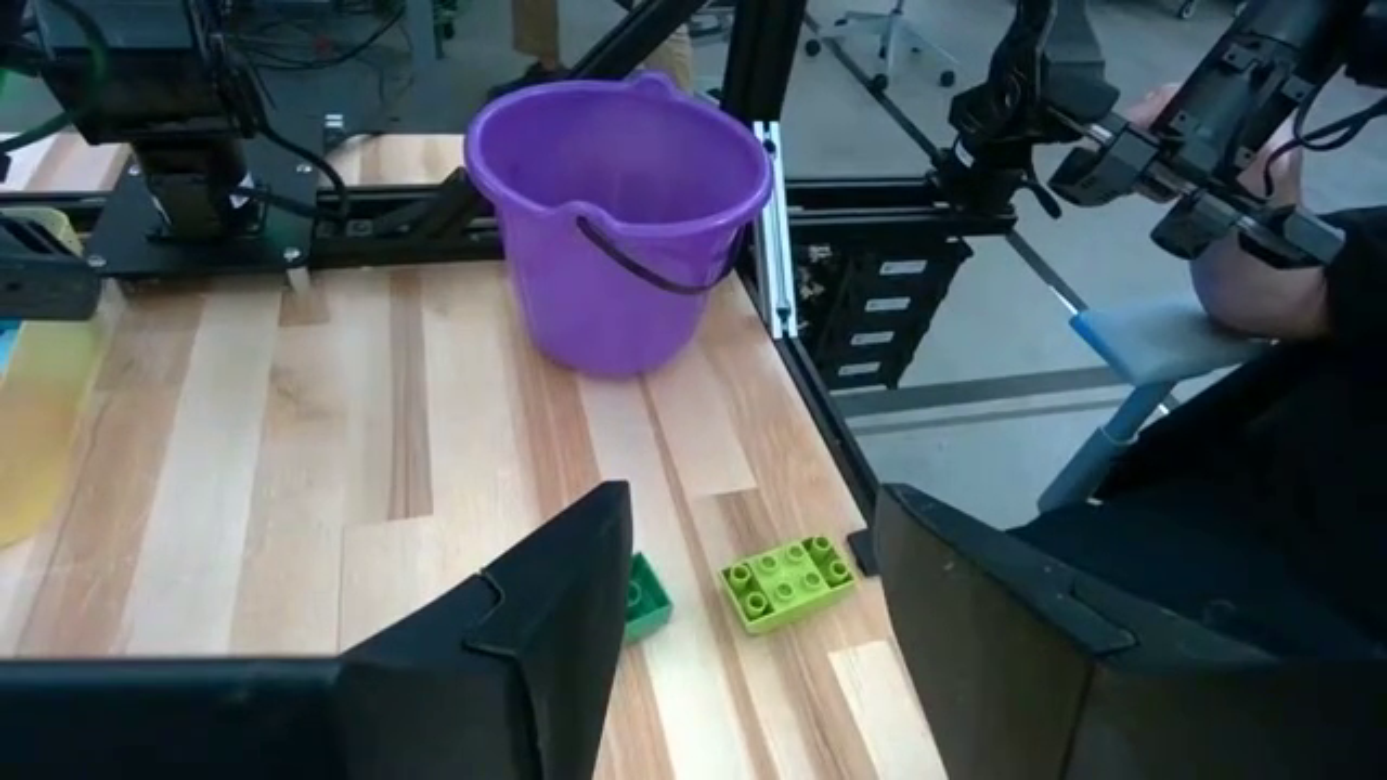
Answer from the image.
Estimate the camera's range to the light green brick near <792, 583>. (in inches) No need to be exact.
14 in.
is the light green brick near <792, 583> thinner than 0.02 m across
No.
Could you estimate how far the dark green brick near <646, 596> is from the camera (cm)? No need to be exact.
34 cm.
